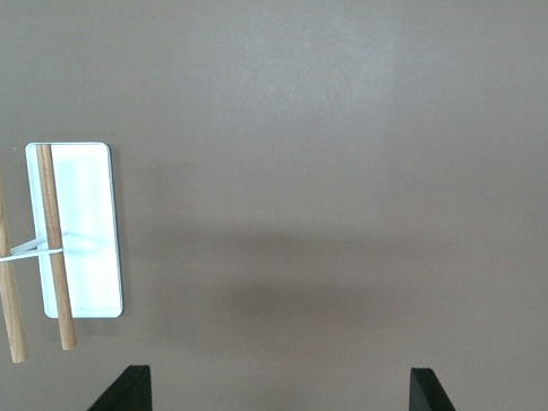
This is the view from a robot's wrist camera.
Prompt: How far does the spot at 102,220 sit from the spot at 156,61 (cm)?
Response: ~21.9 centimeters

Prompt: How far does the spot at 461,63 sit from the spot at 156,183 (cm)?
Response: ~42.2 centimeters

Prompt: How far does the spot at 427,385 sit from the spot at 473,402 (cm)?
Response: ~57.7 centimeters

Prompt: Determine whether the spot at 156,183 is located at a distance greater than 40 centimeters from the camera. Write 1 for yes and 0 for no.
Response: 1

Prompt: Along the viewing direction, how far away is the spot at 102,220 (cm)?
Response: Estimated at 60.3 centimeters.

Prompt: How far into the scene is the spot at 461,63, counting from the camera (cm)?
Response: It's about 53.8 centimeters away.

